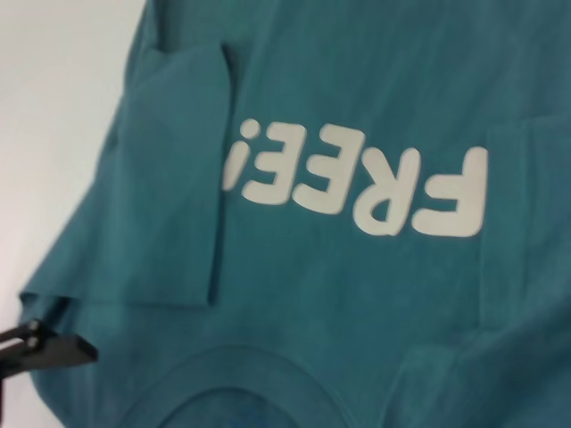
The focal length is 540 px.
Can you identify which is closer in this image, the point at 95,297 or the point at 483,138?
the point at 483,138

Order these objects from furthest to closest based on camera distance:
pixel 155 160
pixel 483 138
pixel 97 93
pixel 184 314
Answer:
pixel 97 93 → pixel 155 160 → pixel 184 314 → pixel 483 138

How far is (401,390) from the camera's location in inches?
10.10

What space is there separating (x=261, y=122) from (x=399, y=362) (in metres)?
0.179

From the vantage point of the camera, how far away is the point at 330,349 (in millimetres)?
287

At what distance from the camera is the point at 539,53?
27.5cm

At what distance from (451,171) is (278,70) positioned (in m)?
0.145

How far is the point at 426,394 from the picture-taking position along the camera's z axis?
0.818ft

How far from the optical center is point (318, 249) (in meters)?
0.310

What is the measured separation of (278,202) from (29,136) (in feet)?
0.990

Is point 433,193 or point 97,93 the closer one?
point 433,193

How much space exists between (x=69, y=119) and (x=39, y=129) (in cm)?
4.0

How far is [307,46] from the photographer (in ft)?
1.174

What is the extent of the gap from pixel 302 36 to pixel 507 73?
0.460 feet

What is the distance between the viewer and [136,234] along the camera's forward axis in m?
0.393

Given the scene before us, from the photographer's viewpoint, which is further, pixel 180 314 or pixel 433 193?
pixel 180 314

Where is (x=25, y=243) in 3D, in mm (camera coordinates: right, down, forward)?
(-227, 24, 468)

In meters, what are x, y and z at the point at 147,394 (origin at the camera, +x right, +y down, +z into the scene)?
(-0.090, 0.113, 0.343)

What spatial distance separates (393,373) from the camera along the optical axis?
26.7 centimetres

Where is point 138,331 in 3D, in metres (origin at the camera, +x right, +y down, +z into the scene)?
(-0.102, 0.077, 0.364)

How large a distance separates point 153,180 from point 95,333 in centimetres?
11.6

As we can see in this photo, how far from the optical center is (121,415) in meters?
0.349

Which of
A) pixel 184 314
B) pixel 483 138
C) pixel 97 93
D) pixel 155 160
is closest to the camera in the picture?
pixel 483 138
